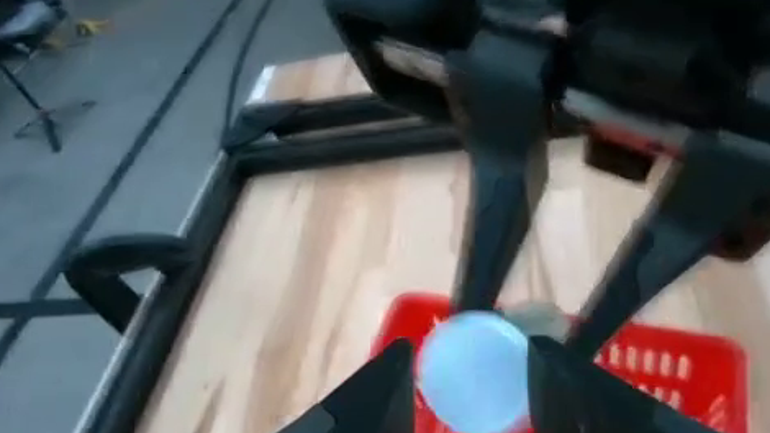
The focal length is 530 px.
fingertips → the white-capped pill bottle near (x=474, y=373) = 0.9 cm
